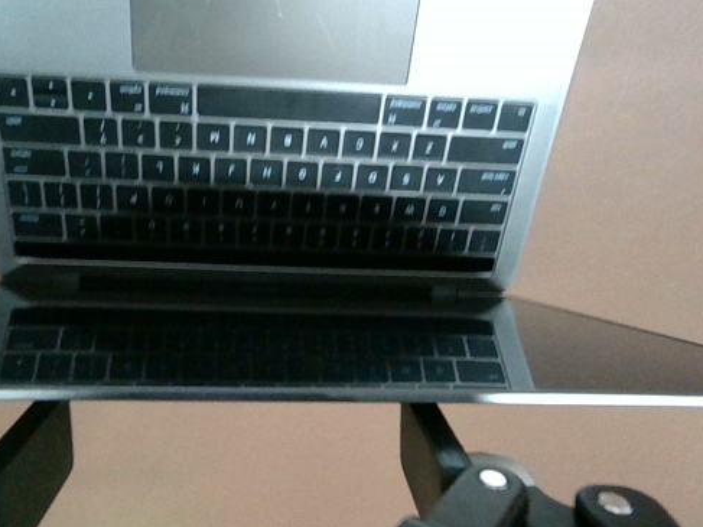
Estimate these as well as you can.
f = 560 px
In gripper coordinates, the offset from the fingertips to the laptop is one centimetre to the right, ten centimetres up and thirteen centimetres forward.
